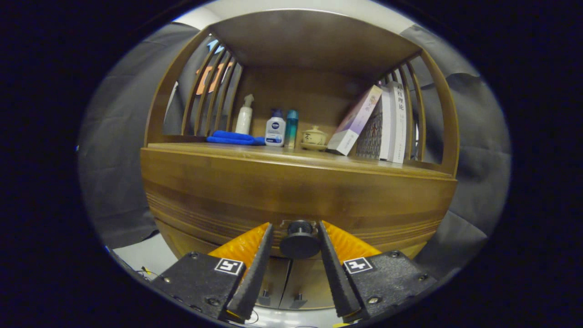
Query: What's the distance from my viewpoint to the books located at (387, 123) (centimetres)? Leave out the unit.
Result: 31.2
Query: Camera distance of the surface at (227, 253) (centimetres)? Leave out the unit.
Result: 7.7
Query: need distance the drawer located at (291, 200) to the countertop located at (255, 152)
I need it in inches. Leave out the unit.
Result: 2.7
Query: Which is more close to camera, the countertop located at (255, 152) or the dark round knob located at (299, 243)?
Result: dark round knob
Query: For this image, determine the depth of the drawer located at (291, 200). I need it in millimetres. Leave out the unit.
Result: 145
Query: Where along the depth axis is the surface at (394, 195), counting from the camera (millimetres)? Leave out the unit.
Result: 142
